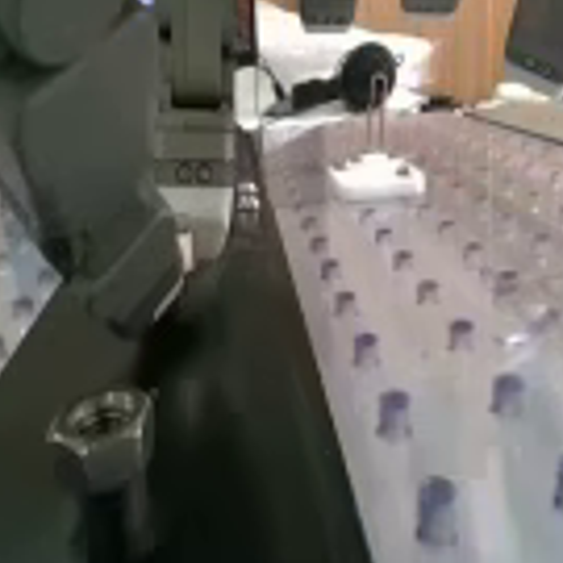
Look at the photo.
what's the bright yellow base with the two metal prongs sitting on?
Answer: the base with the prongs is white, not yellow, and it's on the pale spotted panel.
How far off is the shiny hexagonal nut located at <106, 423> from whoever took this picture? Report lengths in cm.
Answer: 8.1 cm
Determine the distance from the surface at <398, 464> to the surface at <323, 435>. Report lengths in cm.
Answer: 1.6 cm
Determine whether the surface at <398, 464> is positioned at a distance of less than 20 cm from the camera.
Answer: yes
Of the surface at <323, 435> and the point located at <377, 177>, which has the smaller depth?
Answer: the surface at <323, 435>
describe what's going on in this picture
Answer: a grey robot gripper is on the left, above a dark surface with a metal hex nut near the front. to the right is a pale, translucent panel covered in rows of purplish spots, with a small white piece holding two upright metal prongs on it. a round black object and some wood-coloured paneling show up in the blurry background.
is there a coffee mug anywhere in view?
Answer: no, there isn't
